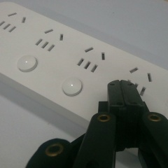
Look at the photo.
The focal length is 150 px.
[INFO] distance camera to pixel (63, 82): 11.7 cm
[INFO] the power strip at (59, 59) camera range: 12.7 cm
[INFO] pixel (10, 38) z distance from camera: 13.9 cm
